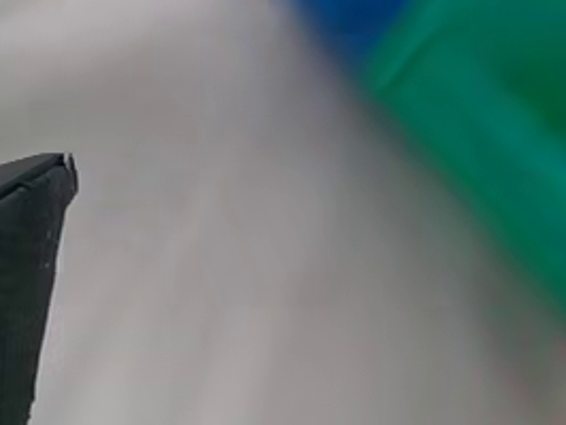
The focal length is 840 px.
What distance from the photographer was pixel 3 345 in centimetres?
8.2

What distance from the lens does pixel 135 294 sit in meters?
0.250

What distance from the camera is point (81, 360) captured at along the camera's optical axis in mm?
234

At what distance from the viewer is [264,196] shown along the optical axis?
27.8 centimetres

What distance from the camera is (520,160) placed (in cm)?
21.9

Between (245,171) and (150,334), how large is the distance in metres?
0.074

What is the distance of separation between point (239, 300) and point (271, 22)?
161mm

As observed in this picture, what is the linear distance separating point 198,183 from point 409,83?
79 millimetres

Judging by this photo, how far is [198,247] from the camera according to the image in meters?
0.262

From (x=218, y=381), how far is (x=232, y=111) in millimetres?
123

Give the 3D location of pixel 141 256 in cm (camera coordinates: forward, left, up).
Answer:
(26.2, 4.3, -1.3)

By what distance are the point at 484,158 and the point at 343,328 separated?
0.061 metres

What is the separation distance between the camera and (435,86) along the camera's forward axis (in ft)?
0.812

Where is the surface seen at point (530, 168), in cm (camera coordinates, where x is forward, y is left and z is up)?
(21.6, -6.4, 1.1)

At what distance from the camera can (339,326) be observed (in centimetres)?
23.5

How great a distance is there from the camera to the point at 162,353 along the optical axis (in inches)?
9.18

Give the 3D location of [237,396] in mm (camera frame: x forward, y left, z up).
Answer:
(221, 11, -47)

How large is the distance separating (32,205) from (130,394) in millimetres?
143
